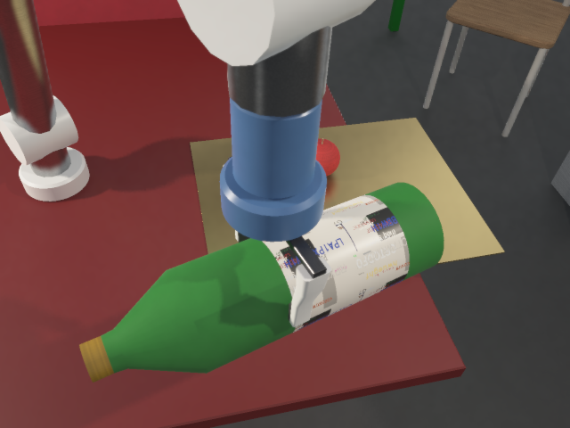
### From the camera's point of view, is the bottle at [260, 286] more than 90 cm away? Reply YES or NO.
NO.

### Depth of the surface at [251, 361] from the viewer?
61.8 cm.

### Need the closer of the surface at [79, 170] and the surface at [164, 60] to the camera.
The surface at [79, 170].

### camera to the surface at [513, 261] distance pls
181.4 cm.

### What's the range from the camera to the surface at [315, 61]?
26.7 cm.

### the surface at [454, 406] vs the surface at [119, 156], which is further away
The surface at [454, 406].

